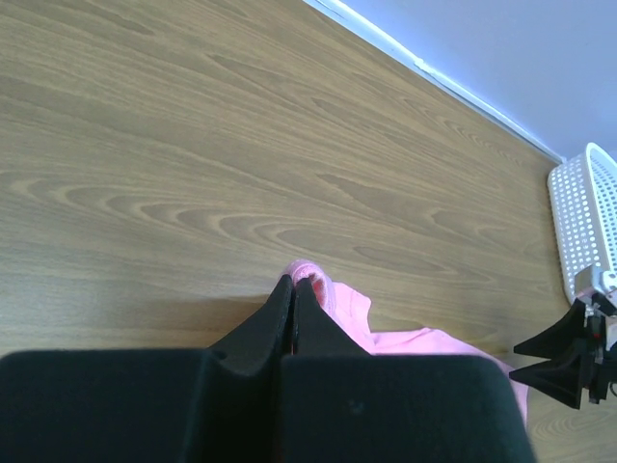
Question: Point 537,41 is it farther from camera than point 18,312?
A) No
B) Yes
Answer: B) Yes

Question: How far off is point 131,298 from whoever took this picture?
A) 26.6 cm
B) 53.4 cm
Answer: A) 26.6 cm

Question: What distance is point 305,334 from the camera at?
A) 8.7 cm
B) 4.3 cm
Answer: A) 8.7 cm

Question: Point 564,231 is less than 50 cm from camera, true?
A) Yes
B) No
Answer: B) No

